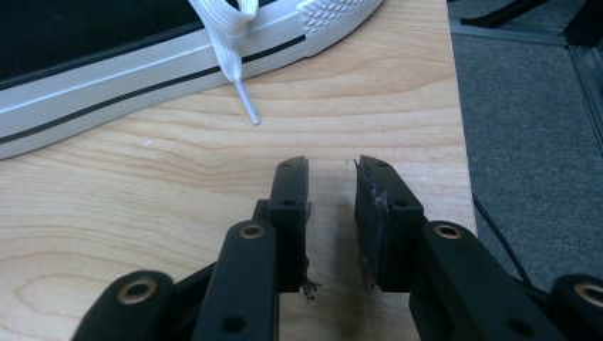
By my estimate, the surface at (x=315, y=259) is 0.104m from the camera.
Looking at the surface at (x=444, y=76) and the surface at (x=330, y=326), the one further back is the surface at (x=444, y=76).
The surface at (x=202, y=266) appears at a camera distance of 0.103m.
A string stretched from the surface at (x=444, y=76) to the surface at (x=117, y=121) would measure 0.152m.
Straight-line distance, the surface at (x=202, y=266) to the surface at (x=315, y=259): 0.038m.
The scene depth at the surface at (x=117, y=121) is 0.136m.
The camera sees the surface at (x=204, y=125) at a depth of 0.134m.
